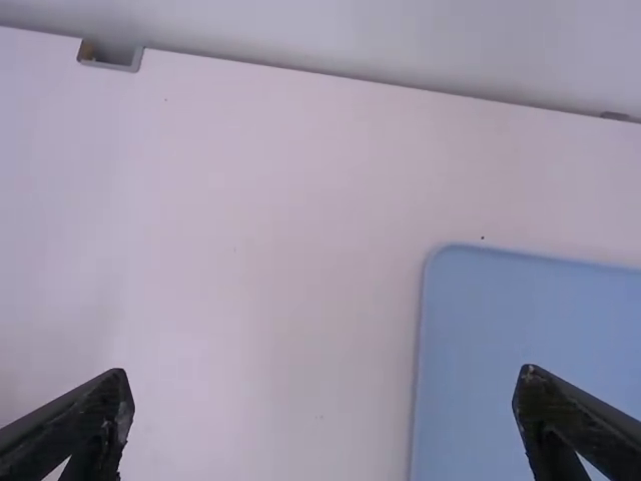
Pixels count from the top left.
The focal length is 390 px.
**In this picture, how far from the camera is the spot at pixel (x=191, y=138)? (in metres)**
about 0.397 metres

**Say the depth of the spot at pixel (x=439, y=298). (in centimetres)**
about 37.8 centimetres

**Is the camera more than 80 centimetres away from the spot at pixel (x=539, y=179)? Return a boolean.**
false

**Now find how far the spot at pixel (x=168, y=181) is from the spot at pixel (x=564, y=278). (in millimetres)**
about 406 millimetres

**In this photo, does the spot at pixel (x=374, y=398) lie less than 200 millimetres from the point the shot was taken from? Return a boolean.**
false

